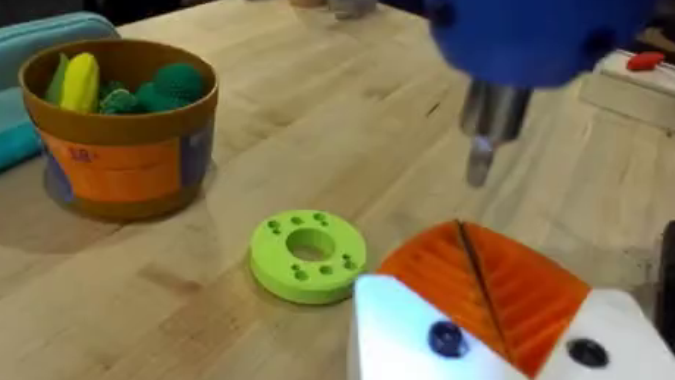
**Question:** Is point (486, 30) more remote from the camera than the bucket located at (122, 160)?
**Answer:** no

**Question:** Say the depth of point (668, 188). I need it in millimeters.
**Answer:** approximately 578mm

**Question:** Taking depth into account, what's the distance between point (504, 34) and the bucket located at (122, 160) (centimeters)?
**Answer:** approximately 29.5cm

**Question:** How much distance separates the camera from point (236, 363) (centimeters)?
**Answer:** approximately 32.5cm

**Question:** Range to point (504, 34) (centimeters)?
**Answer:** approximately 14.7cm

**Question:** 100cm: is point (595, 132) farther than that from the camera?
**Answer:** no

